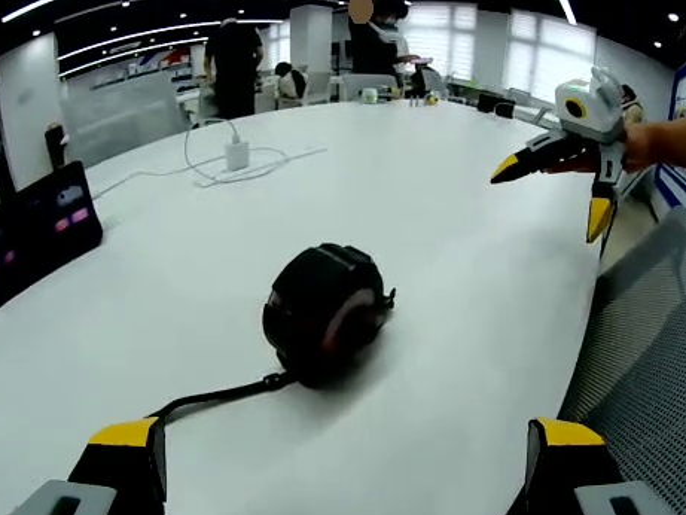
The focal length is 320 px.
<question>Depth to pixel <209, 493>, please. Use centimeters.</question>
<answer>14.0</answer>
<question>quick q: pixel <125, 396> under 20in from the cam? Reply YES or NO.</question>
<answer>YES.</answer>
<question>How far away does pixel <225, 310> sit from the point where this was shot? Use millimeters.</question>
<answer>275</answer>
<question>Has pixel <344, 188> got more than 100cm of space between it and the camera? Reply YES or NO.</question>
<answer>NO.</answer>
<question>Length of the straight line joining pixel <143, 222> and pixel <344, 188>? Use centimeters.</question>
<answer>32.7</answer>
